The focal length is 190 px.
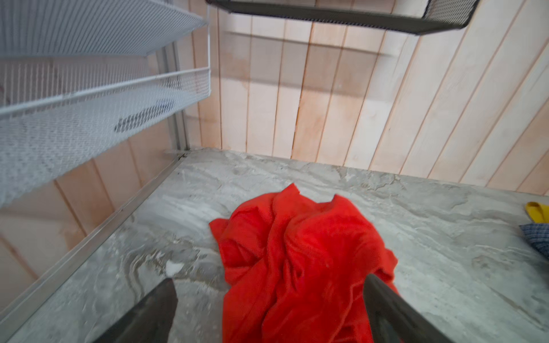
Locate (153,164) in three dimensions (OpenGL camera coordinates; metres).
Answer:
(-0.259, 0.024, -0.430)

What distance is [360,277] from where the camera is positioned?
137 millimetres

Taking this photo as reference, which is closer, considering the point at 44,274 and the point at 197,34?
the point at 44,274

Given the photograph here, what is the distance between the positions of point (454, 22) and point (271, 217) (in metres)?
0.316

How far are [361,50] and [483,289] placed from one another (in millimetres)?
403

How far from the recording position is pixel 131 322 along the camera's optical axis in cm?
6.6

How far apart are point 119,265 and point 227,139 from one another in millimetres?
340

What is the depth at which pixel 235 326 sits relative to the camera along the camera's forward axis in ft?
0.509

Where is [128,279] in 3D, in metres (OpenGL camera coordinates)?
(-0.155, -0.106, -0.211)

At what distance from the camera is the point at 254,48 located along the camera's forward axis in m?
0.402

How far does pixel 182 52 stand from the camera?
16.36 inches

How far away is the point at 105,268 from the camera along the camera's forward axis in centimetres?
21.9

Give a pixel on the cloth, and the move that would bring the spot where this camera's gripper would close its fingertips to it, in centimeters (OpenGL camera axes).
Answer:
(296, 252), offset (2.5, -1.1, -7.4)

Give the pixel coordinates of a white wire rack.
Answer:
[89,89]

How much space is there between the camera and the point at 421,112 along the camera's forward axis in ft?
1.380

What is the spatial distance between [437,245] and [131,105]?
18.17 inches

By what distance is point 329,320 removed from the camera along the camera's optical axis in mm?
140

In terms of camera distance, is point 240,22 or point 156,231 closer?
point 156,231

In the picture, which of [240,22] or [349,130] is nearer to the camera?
[240,22]
